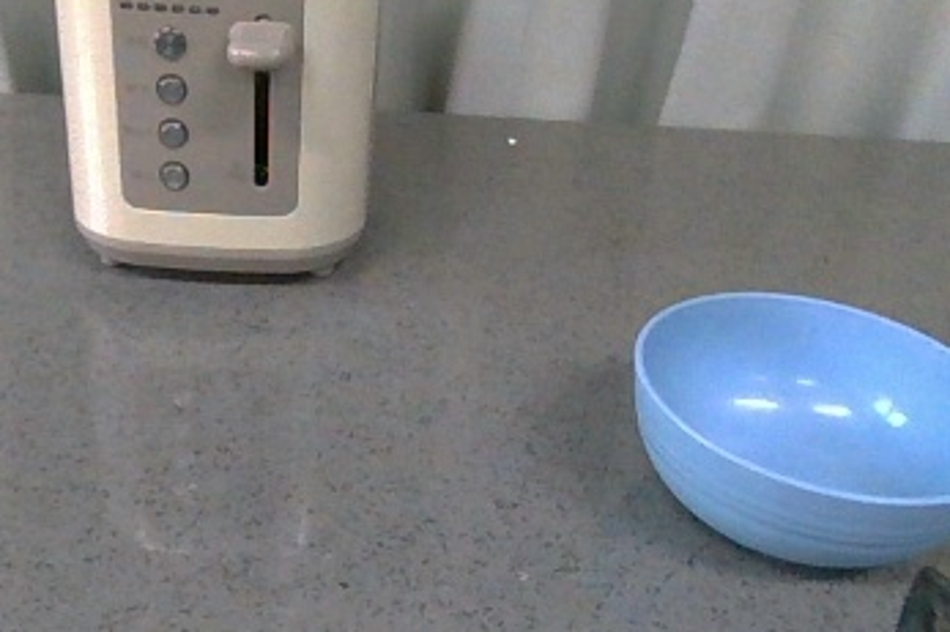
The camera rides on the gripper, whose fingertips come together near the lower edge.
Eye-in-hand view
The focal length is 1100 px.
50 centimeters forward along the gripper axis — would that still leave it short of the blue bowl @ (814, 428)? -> no
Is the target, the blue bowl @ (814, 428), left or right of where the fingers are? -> right
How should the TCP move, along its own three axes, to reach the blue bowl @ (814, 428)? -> 18.7 centimeters to the right, 16.8 centimeters down, 29.2 centimeters forward
